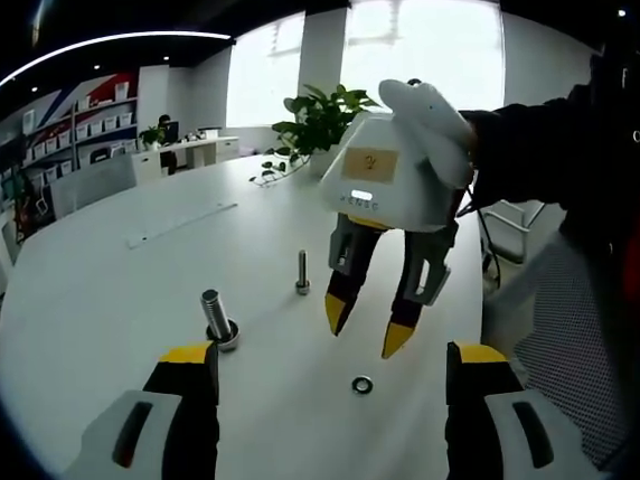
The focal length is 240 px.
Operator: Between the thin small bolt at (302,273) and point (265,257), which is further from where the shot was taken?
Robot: Point (265,257).
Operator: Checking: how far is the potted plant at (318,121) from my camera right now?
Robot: 75.0 cm.
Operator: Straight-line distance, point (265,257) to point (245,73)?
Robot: 395.8 cm.
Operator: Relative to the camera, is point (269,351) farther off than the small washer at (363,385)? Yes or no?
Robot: Yes.
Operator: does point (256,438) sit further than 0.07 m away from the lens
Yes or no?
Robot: Yes.
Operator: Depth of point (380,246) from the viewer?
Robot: 41.9 cm.
